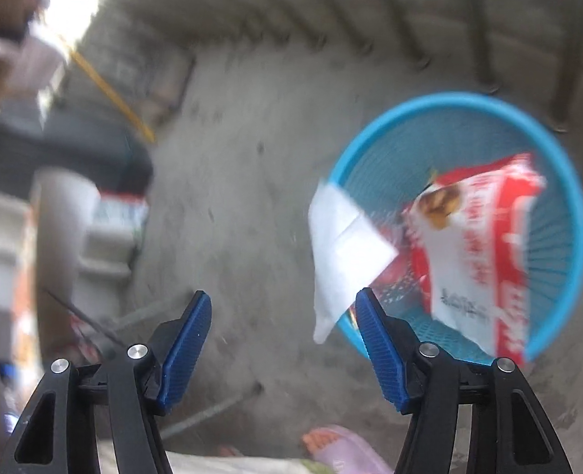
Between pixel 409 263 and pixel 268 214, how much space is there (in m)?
0.366

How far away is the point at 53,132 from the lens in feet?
2.186

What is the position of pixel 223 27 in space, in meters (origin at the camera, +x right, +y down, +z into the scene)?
(-0.245, -0.764, 0.793)

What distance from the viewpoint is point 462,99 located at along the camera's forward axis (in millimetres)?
186

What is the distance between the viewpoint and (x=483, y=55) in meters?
0.271

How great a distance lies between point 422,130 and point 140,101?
1146 mm

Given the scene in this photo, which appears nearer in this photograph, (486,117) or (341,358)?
(486,117)

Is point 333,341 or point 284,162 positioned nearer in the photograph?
point 333,341

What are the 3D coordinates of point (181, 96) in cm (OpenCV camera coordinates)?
(-45.5, -57.7, 98.7)

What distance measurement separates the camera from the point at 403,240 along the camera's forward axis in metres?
0.292

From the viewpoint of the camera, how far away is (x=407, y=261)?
0.289m

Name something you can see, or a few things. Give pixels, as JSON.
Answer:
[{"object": "blue basket", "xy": [568, 183]}]

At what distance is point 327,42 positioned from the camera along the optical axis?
56.0 cm

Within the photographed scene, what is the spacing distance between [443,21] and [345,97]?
0.933 feet

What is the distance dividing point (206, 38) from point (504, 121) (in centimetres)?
124.9

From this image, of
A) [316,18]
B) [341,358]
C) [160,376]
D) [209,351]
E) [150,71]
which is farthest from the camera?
[150,71]

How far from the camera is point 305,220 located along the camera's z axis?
53.8 cm

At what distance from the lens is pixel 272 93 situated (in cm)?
65.2
